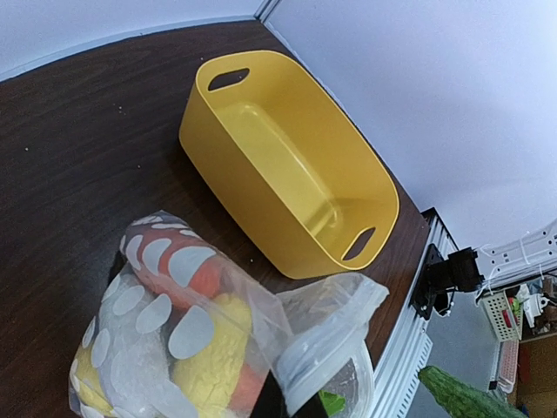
If you stretched a string from point 177,131 straight to point 196,165, how long would it be? (Unit: cm) Answer: 7.2 cm
If you stretched a string from point 309,179 straight to point 518,247, how long would it be? (Unit: cm) Answer: 39.2 cm
If you stretched a string from point 232,30 straight to point 244,111, how long would it be? (Unit: cm) Answer: 26.0 cm
Need depth of point 518,247 from the camera. (Unit: cm) Answer: 39.3 cm
